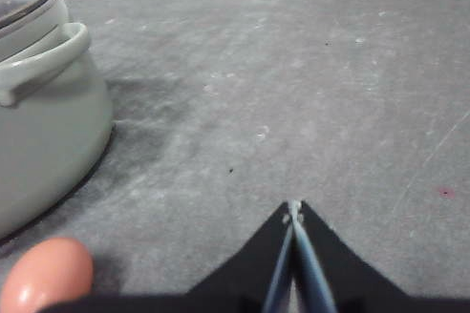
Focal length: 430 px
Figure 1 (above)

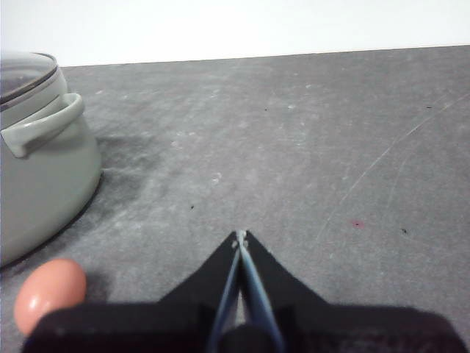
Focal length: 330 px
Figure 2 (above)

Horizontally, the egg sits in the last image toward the left.
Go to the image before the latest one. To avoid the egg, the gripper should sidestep right.
